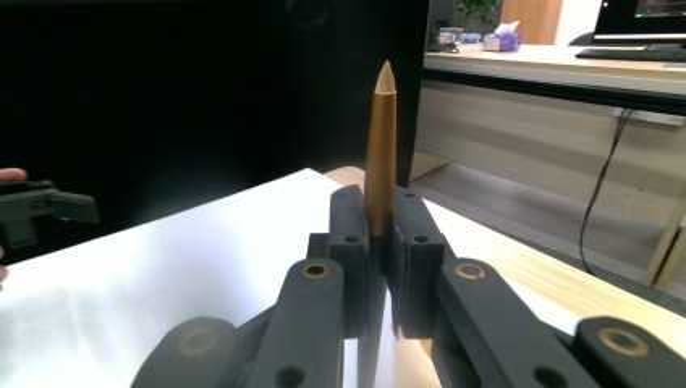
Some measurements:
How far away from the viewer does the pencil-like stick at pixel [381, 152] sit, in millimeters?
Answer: 86 millimeters.
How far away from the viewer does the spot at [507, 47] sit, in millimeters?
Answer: 1571 millimeters.
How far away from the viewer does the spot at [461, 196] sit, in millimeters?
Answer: 1864 millimeters.
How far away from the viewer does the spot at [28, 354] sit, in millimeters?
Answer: 330 millimeters.
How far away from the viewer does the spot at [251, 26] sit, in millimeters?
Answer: 1062 millimeters.
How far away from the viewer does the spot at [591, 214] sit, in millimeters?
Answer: 1539 millimeters.
